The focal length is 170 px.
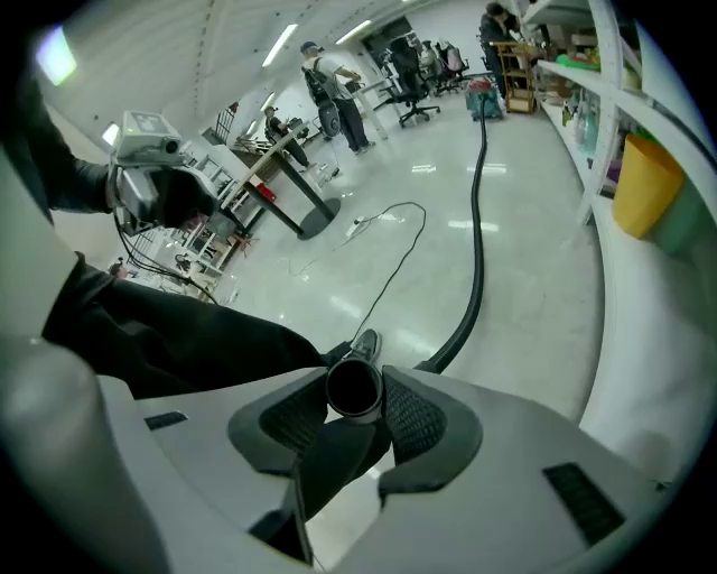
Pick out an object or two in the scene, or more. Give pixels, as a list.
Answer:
- yellow bin (644, 185)

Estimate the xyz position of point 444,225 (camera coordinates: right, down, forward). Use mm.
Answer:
(476, -312, 827)

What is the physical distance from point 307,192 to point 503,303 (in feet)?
4.786

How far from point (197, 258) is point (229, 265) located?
28.98 inches

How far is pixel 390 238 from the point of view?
1.001 metres

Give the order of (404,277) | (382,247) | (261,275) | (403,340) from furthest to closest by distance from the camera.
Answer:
(261,275), (382,247), (404,277), (403,340)

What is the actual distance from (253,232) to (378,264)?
10.815ft

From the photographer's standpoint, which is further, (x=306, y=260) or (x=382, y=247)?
(x=306, y=260)

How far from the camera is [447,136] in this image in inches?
49.12

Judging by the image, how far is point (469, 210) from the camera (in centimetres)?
77.9

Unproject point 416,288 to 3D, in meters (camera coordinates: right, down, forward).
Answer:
(0.281, 0.022, 0.761)

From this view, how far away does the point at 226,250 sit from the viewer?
3.283 metres

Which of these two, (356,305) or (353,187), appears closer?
(356,305)

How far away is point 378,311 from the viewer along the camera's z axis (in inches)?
32.20

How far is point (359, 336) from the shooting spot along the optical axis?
80.7 centimetres

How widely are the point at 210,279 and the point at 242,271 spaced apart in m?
1.616

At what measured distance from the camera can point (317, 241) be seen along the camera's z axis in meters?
1.459

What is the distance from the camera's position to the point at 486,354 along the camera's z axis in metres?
0.482
